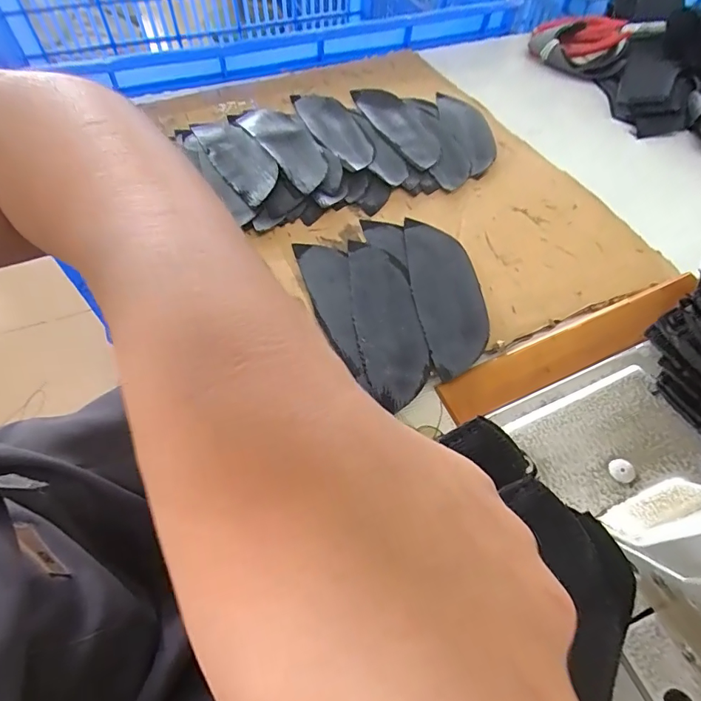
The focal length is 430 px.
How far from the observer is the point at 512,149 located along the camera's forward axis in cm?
40.7

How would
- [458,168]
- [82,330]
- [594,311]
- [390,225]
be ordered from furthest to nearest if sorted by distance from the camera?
1. [82,330]
2. [458,168]
3. [390,225]
4. [594,311]

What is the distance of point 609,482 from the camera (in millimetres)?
221

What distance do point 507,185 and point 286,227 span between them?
0.637ft

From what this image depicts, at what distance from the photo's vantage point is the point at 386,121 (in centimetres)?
42.0

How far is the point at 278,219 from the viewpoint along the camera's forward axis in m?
0.341

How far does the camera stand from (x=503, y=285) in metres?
0.312

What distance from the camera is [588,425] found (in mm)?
236

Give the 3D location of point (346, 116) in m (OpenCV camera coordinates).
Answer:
(-0.004, -0.225, 0.418)

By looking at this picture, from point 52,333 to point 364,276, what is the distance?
123.1 cm

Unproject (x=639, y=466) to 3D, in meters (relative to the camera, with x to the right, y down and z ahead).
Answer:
(0.148, 0.059, 0.222)

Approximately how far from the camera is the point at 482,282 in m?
0.312

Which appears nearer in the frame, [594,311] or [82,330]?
[594,311]

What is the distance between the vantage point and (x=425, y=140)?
0.407m

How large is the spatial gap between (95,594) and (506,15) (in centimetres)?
76.7

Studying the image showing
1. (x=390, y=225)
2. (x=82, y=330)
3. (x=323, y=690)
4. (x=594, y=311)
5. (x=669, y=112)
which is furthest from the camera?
(x=82, y=330)

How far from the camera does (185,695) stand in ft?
1.039

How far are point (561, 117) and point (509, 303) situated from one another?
292 millimetres

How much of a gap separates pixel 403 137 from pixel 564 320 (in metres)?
0.231

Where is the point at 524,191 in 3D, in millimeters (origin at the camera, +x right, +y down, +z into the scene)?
(148, -135, 369)

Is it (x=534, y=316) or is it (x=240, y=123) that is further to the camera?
(x=240, y=123)

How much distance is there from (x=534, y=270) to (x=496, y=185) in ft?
0.326

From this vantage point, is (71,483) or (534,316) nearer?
(534,316)
